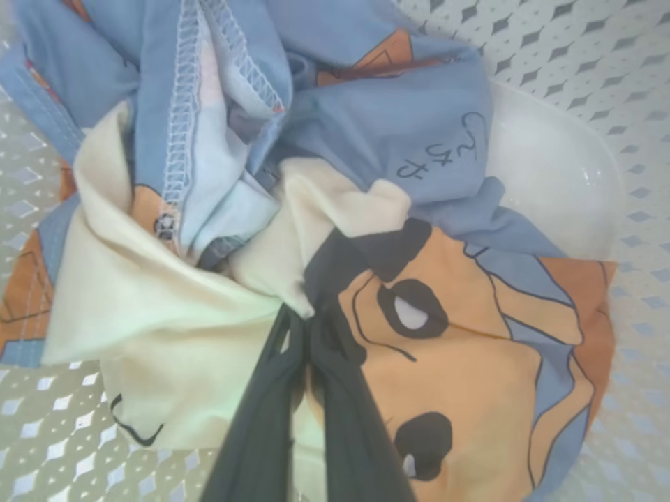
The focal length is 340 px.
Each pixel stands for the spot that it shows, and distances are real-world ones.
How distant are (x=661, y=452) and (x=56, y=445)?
225mm

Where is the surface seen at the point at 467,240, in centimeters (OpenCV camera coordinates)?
(5.5, -0.4, 14.5)

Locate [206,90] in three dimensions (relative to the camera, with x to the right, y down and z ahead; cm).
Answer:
(-3.8, -4.7, 9.6)

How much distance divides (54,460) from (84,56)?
146 millimetres

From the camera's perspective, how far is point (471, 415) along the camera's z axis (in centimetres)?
12.1

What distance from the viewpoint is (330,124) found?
11.4 centimetres

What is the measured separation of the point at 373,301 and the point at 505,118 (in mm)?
102

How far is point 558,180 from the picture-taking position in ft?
0.504

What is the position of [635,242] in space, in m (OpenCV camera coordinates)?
(0.125, -0.003, 0.144)

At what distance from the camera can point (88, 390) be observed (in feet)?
0.446

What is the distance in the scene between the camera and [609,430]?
0.459 feet

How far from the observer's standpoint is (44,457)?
0.115 m

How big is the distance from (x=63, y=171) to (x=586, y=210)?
0.224 meters

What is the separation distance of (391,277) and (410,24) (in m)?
0.090

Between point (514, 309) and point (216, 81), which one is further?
point (514, 309)

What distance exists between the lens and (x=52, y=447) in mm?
119

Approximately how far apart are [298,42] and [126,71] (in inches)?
2.34

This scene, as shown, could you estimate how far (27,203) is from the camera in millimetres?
115

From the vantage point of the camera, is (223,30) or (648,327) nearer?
(223,30)

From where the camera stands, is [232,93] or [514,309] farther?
[514,309]

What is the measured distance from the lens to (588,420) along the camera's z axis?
14.9 cm
